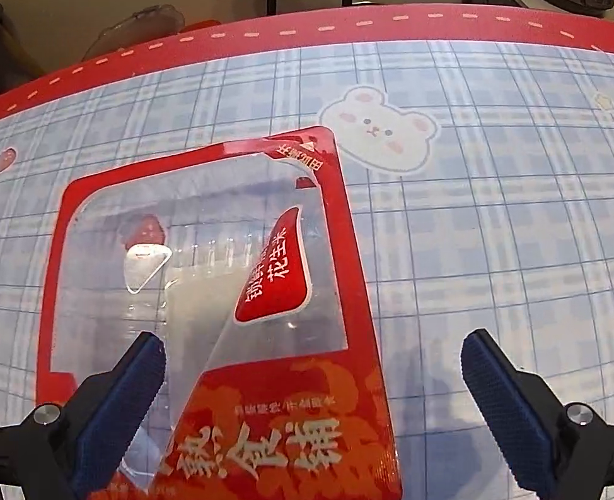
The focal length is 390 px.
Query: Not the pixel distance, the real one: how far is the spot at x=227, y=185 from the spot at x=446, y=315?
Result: 10.5 cm.
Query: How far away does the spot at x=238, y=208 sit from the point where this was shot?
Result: 14.4 cm.
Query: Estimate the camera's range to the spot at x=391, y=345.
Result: 15.6 cm.
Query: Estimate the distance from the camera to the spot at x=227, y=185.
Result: 14.9 cm.
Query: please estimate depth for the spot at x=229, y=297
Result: 17.5 cm.
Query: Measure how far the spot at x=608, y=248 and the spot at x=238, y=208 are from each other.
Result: 18.1 cm.
